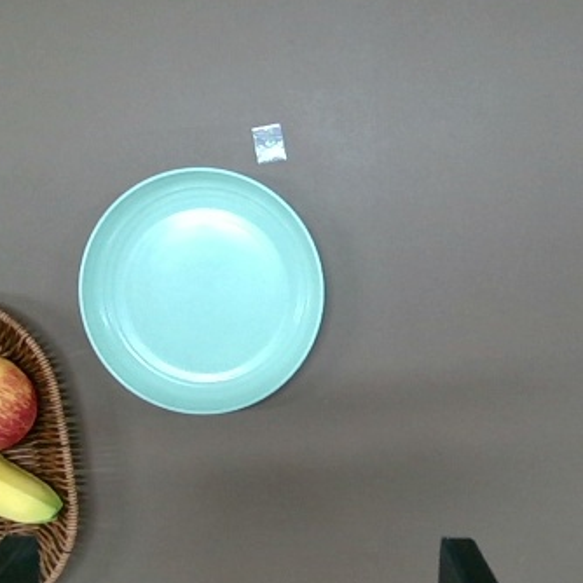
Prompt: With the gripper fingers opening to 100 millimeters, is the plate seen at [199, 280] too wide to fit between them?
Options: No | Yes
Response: Yes

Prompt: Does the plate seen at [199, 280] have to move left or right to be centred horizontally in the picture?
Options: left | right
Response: right

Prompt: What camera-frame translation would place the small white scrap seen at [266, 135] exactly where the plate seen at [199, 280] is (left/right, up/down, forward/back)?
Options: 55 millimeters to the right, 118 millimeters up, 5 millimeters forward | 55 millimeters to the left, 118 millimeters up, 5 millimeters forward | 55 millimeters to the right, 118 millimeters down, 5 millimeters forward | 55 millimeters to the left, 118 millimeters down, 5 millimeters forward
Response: 55 millimeters to the left, 118 millimeters down, 5 millimeters forward

